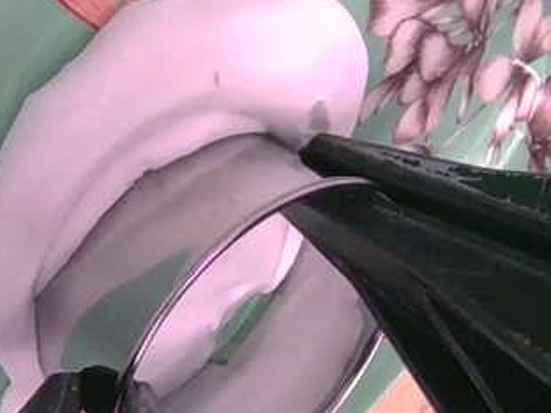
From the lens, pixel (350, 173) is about 16.7 cm away.
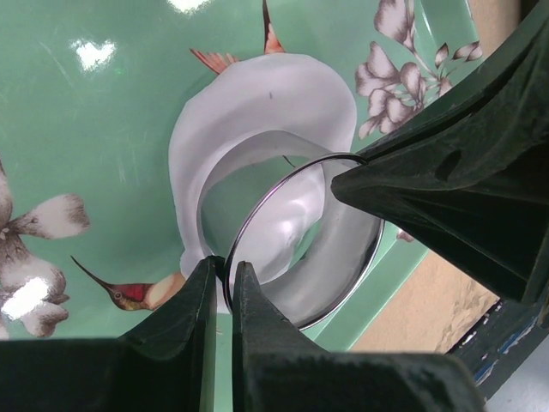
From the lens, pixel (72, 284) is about 14.9 cm away.
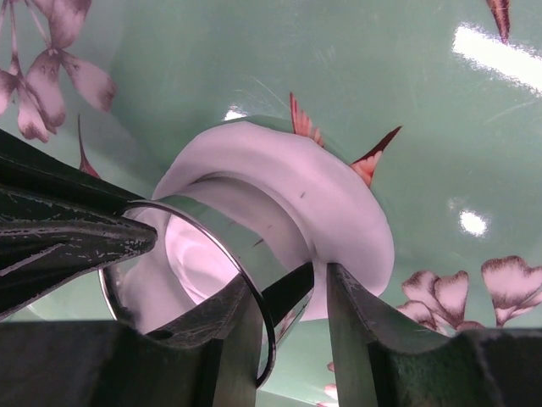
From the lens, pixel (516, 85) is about 10.9 cm away.
